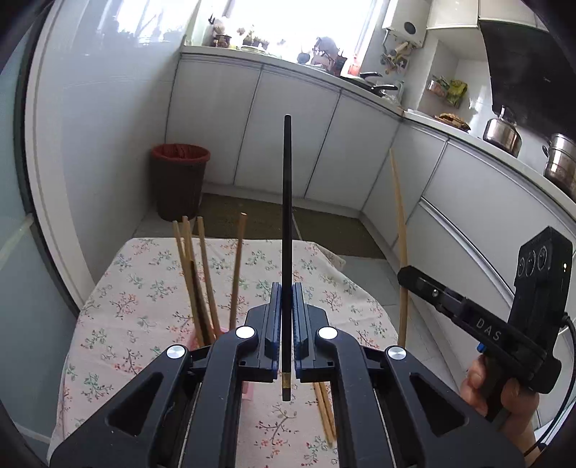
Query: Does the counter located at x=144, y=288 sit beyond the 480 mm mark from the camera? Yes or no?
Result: no
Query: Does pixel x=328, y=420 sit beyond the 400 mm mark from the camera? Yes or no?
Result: no
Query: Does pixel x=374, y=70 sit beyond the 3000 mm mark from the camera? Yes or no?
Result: no
